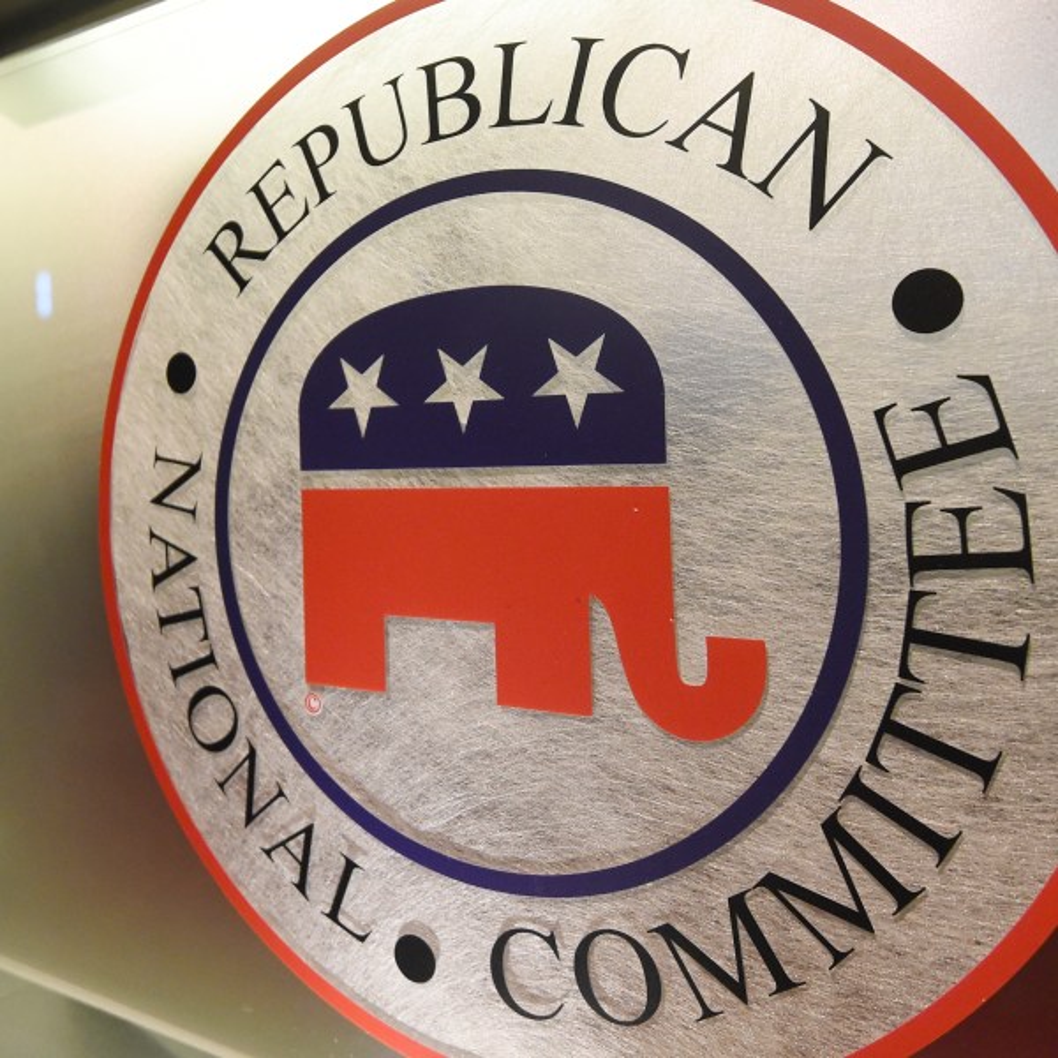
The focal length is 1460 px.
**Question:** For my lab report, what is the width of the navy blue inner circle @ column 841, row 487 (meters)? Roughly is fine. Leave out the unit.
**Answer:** 0.37

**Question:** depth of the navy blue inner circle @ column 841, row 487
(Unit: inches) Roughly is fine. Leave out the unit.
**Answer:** 29

